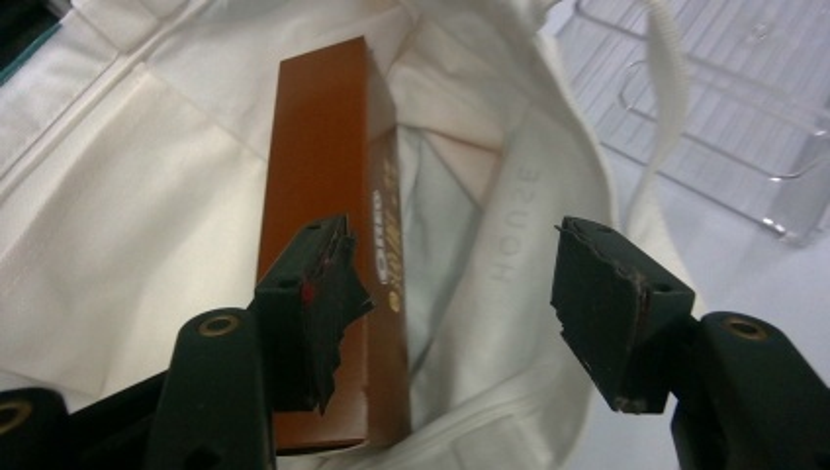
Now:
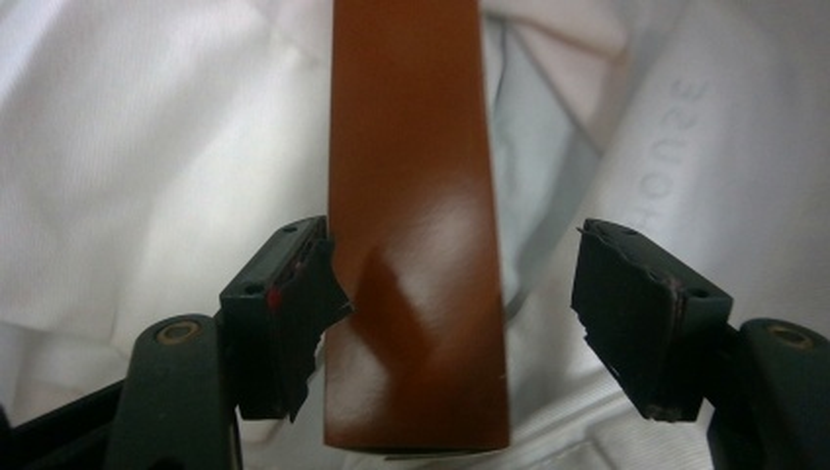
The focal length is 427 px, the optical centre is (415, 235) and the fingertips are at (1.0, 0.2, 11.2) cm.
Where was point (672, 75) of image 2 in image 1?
[517, 163]
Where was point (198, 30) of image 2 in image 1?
[185, 152]
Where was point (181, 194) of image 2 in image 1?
[165, 275]
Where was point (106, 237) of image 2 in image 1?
[104, 309]
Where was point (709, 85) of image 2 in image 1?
[542, 170]
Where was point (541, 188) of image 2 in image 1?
[449, 255]
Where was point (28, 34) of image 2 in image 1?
[62, 166]
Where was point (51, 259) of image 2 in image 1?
[60, 324]
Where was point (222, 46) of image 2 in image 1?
[202, 162]
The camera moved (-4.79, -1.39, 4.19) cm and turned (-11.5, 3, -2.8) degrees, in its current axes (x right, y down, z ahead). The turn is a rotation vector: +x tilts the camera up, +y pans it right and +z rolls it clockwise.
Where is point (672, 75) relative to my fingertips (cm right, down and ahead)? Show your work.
Same point in image 1: (517, 163)
Lens distortion: small
Without the rotation = (517, 163) rotated by (11.5, -3, 2.8) degrees = (504, 77)
Parallax in x = 504 - 672 = -168 px
Pixels from centre = 504 - 415 = 89 px
Depth = (focal length * move right - pixels from centre * move ahead) / parallax = (427 * (-4.79) - 89 * 4.19) / (-168) = (-2045.33 - 372.91) / (-168) = -2418.24 / (-168) = 14.4 cm
Right of the camera ~ 8.8 cm
Down from the camera ~ -5.5 cm
Offset = (right, down, depth) - fingertips = (8.8, -5.5, 14.4) - (1.0, 0.2, 11.2) = (7.8, -5.7, 3.2) cm
Is that point where the fingertips would close? no
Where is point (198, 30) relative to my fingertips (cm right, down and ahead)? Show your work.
Same point in image 1: (185, 152)
Lens distortion: small
Without the rotation = (185, 152) rotated by (11.5, -3, 2.8) degrees = (146, 41)
Parallax in x = 146 - 198 = -52 px
Pixels from centre = 146 - 415 = -269 px
Depth = (focal length * move right - pixels from centre * move ahead) / parallax = (427 * (-4.79) - (-269) * 4.19) / (-52) = (-2045.33 - (-1127.11)) / (-52) = -918.22 / (-52) = 17.7 cm
Right of the camera = (x - centre x) * depth / focal length = (198 - 415) * 17.7 / 427 = -9.0 cm
Down from the camera = (y - centre y) * depth / focal length = (30 - 235) * 17.7 / 427 = -8.5 cm
Offset = (right, down, depth) - fingertips = (-9.0, -8.5, 17.7) - (1.0, 0.2, 11.2) = (-10.0, -8.7, 6.5) cm
Is that point where the fingertips would close? no
